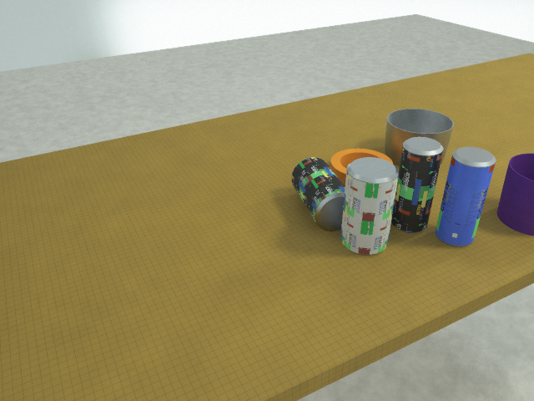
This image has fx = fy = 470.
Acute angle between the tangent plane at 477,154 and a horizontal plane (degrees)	0°
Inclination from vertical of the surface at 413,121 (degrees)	3°
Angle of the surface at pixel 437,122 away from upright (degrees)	2°
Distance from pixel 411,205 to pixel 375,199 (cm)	9.5 cm
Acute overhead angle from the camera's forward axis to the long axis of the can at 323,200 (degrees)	14°
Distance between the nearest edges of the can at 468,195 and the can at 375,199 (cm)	7.3 cm
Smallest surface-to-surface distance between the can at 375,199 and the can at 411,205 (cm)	2.7 cm
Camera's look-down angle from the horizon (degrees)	32°
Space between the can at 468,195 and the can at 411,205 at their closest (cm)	1.3 cm
